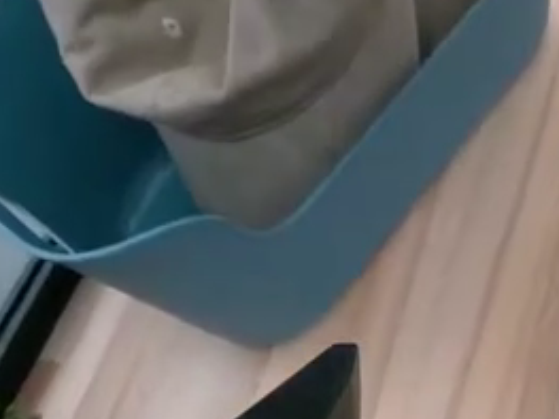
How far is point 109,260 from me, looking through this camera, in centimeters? I'd say 22.1 centimeters.
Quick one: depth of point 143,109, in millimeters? The depth is 273 millimeters.
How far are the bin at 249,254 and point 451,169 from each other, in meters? approx 0.125 meters
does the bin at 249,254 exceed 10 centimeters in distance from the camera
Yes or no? yes
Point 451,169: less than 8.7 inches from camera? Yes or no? no
